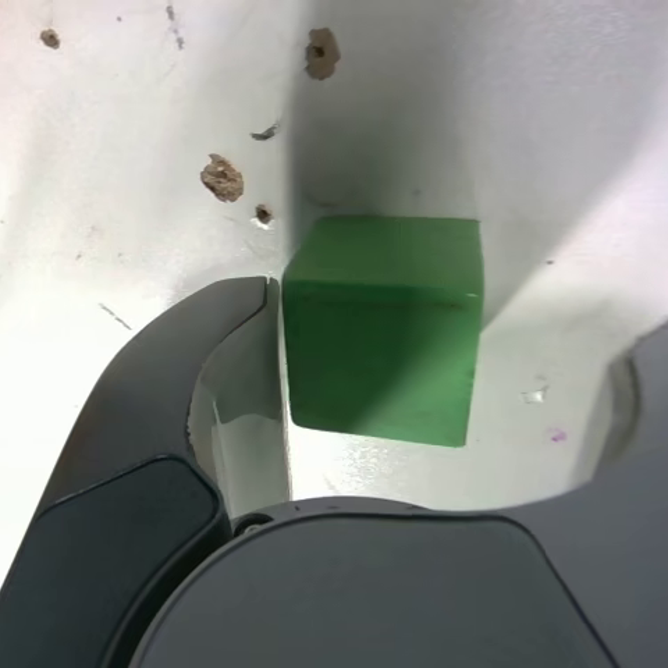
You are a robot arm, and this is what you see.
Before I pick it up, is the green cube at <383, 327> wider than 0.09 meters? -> no
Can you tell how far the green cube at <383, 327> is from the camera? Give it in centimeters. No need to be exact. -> 10 centimeters
